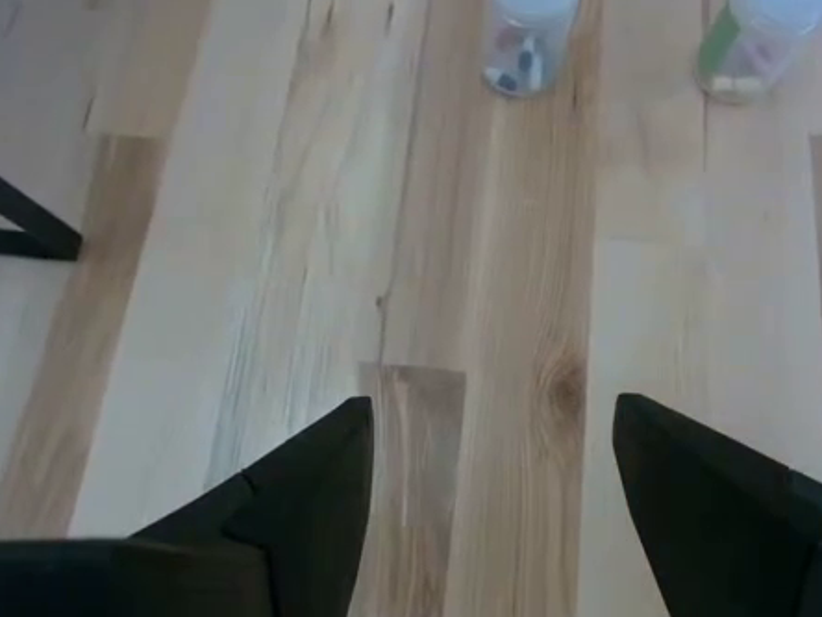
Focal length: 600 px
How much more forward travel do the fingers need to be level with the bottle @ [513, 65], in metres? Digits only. 0.167
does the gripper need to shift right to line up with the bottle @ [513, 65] Yes
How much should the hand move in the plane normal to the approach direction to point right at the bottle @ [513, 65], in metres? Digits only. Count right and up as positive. [0.020, 0.069]
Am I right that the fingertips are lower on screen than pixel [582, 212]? Yes
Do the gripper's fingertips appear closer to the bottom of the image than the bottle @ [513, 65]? Yes
